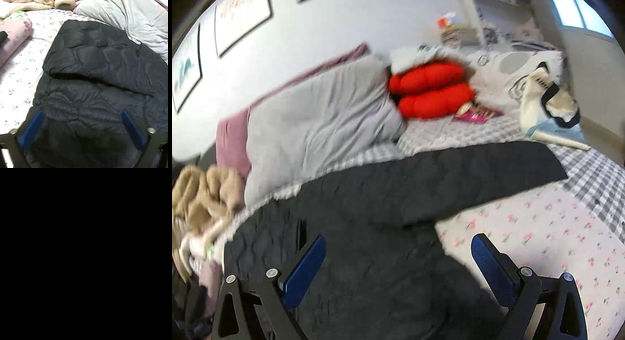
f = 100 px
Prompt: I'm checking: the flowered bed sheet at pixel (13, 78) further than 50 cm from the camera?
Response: no

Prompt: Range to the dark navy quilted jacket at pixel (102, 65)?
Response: 22.7 cm

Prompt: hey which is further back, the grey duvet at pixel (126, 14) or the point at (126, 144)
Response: the grey duvet at pixel (126, 14)

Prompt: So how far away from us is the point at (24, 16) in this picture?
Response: 32.4 cm

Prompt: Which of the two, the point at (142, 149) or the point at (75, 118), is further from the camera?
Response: the point at (75, 118)

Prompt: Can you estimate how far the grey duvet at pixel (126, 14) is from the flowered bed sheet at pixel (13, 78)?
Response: 64.0 cm

